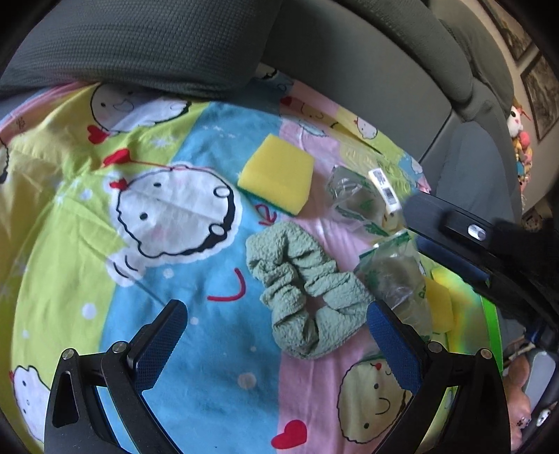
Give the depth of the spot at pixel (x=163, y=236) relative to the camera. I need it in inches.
I'd say 5.9 inches.
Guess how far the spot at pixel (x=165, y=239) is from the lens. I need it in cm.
The camera is 14.9 centimeters from the spot at pixel (x=165, y=239).
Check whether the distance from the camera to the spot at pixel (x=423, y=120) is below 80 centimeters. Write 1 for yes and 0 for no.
1
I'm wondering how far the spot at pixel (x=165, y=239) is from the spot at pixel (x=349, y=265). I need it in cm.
Looks like 17.9 centimeters.
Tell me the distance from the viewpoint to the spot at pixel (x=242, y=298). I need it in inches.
Estimated at 6.1 inches.
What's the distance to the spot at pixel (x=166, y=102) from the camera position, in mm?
Estimated at 255 millimeters.
